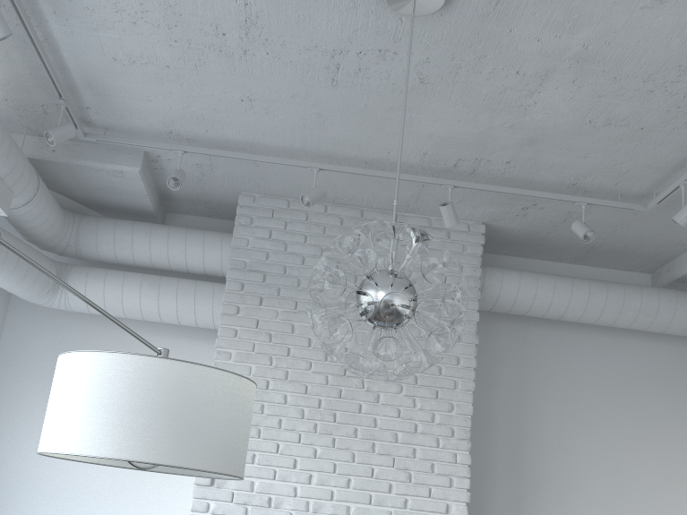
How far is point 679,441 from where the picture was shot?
5.63m

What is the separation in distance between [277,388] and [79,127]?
1.94m

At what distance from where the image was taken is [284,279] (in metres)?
5.13

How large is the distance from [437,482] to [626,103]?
96.4 inches

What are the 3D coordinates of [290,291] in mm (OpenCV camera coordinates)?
(-342, 220, 5109)

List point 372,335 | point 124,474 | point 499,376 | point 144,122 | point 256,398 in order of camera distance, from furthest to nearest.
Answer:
point 499,376 > point 124,474 > point 256,398 > point 144,122 > point 372,335

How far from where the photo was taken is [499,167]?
4562 mm

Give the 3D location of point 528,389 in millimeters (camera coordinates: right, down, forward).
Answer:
(1312, 933, 5654)

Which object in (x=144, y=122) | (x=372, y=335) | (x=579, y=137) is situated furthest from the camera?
(x=144, y=122)

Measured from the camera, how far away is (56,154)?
4.78 m

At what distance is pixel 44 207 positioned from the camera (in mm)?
4749

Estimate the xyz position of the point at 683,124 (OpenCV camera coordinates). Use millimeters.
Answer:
(1652, -643, 3923)

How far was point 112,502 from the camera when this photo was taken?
5178mm

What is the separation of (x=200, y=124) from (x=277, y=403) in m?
1.75

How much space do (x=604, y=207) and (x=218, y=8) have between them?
2.74 metres

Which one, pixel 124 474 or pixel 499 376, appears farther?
pixel 499 376

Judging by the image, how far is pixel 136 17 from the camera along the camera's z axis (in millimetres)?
3520

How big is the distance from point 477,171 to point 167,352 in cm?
322

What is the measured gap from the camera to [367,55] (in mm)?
3627

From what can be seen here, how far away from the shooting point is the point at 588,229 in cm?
459

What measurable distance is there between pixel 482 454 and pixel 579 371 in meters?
0.94

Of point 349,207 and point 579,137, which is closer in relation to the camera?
point 579,137

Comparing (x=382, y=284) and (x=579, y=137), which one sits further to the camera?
(x=579, y=137)
